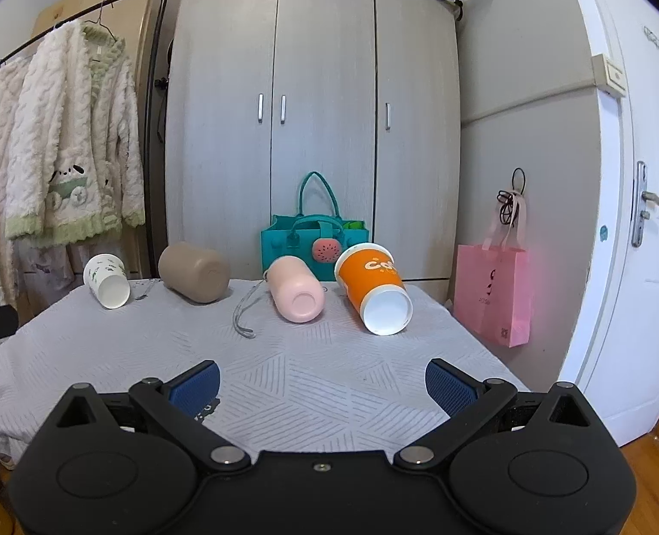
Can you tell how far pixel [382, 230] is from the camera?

Around 112.2 cm.

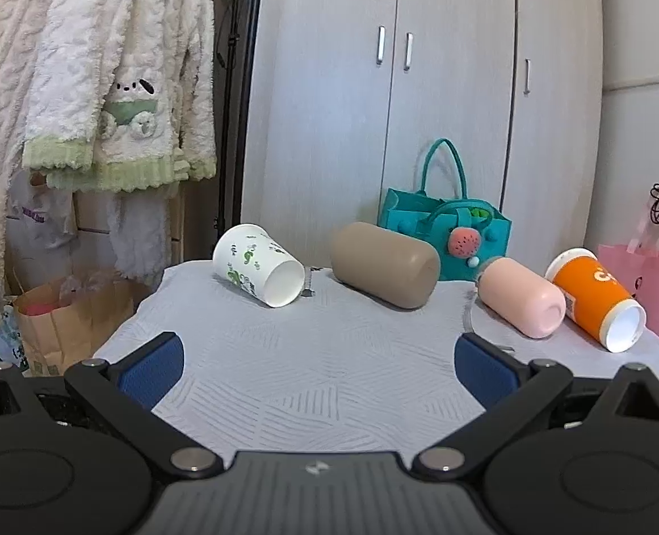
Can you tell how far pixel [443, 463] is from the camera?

Around 5.8 cm.

